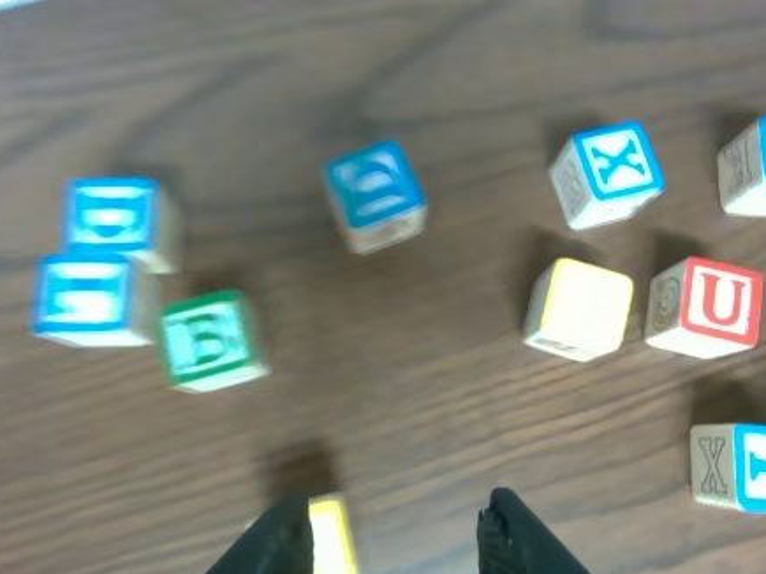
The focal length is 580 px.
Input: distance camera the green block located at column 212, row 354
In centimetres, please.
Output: Approx. 20.6 cm
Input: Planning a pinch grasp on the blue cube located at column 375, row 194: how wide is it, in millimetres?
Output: Approx. 34 mm
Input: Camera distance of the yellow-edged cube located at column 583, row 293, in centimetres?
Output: Approx. 21.4 cm
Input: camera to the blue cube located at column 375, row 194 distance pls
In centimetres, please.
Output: Approx. 22.1 cm
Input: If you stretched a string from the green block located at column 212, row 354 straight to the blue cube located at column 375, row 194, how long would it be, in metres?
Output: Approx. 0.086 m
